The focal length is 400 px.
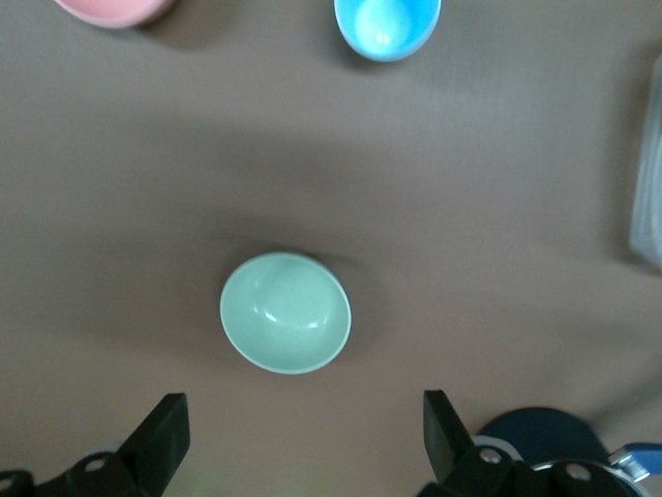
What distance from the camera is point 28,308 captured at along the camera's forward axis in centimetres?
49.7

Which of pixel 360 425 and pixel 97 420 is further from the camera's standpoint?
pixel 97 420

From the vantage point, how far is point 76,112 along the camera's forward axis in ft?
1.359

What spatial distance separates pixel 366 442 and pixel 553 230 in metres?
0.343

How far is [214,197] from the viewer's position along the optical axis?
43.0 centimetres

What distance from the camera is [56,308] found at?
0.493 meters

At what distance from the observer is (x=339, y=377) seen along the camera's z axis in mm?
488

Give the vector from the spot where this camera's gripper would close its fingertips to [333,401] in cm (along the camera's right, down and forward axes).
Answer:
(1.1, 12.9, 33.6)

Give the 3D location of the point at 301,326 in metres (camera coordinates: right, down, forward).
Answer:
(-0.036, 0.086, 0.451)

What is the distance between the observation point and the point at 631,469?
406 mm

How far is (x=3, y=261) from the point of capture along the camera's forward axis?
47.9 centimetres

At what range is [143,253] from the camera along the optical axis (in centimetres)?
45.9

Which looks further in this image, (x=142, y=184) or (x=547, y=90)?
(x=142, y=184)

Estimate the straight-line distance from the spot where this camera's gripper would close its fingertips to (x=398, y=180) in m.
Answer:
0.286

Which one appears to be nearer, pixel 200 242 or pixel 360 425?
pixel 200 242

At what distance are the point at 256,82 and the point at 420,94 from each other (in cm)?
15.9

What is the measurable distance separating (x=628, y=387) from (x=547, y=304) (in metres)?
0.146

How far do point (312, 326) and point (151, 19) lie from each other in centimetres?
33.9

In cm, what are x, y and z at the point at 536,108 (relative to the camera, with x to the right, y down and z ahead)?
(19.1, -13.3, 37.3)

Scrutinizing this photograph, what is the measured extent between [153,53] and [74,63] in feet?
0.278

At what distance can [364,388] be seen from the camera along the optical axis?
0.490 meters

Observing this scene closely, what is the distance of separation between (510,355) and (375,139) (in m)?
0.288

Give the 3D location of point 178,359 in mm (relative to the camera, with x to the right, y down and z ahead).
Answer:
(-195, 138, 501)

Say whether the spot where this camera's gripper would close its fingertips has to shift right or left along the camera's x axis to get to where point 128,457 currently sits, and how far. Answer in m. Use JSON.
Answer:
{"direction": "left", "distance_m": 0.047}

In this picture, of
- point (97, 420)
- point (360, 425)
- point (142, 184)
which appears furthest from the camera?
point (97, 420)

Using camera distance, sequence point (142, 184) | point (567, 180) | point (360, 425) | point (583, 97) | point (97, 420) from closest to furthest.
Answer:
point (583, 97), point (567, 180), point (142, 184), point (360, 425), point (97, 420)

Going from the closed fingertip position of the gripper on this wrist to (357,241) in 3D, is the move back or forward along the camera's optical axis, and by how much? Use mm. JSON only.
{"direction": "forward", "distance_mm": 268}
